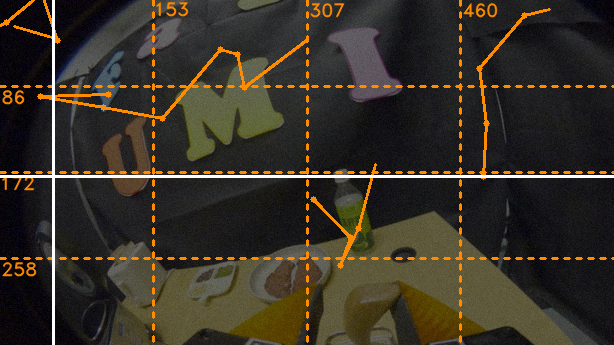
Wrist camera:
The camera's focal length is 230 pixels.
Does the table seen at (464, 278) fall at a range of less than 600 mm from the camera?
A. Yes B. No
A
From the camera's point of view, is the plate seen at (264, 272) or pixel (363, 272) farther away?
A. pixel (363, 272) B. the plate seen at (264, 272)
B
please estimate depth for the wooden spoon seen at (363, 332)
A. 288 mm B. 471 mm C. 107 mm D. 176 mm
C
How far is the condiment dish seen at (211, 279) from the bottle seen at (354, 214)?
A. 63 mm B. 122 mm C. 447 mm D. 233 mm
C
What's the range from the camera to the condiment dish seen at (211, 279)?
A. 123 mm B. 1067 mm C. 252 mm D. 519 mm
D
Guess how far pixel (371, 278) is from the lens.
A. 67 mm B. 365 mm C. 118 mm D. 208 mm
B
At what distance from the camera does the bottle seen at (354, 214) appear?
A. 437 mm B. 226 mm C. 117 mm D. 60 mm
A
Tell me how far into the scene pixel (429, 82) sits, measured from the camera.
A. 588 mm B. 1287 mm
A
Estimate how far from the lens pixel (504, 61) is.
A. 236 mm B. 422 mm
B
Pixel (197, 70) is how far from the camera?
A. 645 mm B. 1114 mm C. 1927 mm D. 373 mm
A
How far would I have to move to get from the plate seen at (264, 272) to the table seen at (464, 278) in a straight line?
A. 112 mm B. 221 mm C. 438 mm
C
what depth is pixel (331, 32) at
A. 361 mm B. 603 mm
B
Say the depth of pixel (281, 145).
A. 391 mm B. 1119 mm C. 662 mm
C
